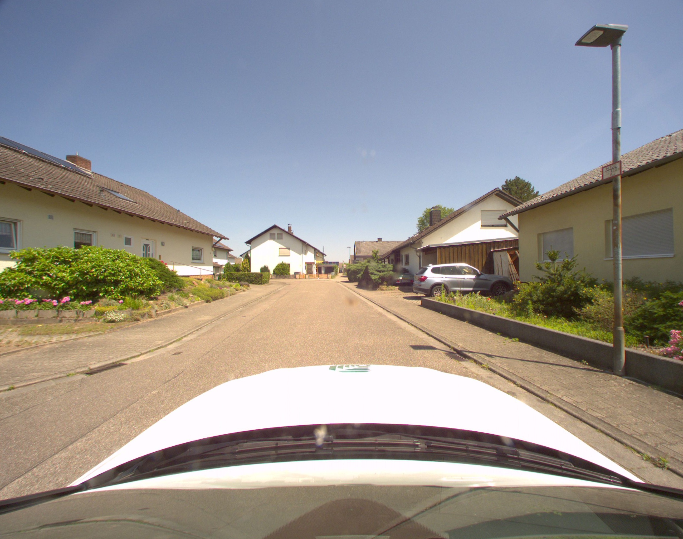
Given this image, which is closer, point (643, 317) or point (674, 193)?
point (643, 317)

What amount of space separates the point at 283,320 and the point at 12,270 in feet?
30.2

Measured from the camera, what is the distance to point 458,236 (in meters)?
18.4

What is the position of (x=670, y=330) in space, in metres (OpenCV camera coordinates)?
(4.46, 0.85, 3.51)

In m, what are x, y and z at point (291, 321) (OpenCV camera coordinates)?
(-1.61, 1.57, 7.55)

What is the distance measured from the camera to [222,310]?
33.8 feet

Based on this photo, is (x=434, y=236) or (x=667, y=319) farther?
(x=434, y=236)

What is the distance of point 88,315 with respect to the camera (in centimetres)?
728

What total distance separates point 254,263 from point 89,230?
35.2 meters

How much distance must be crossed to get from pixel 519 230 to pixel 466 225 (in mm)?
6569

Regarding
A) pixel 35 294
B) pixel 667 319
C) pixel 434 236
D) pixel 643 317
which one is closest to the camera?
pixel 667 319

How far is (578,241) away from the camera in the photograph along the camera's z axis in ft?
29.4

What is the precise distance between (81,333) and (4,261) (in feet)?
17.3

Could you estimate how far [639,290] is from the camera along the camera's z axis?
5756 millimetres

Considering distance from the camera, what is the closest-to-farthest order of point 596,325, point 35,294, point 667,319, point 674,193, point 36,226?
point 667,319
point 596,325
point 674,193
point 35,294
point 36,226

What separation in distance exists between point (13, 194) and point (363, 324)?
1224 centimetres

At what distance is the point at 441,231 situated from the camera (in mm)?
18421

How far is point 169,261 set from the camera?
15.6m

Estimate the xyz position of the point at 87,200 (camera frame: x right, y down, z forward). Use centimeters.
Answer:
(-1048, -270, 1034)

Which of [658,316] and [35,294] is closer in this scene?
[658,316]

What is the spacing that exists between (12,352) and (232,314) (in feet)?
16.8

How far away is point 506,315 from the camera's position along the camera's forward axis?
658cm

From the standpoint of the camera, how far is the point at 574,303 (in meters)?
6.75
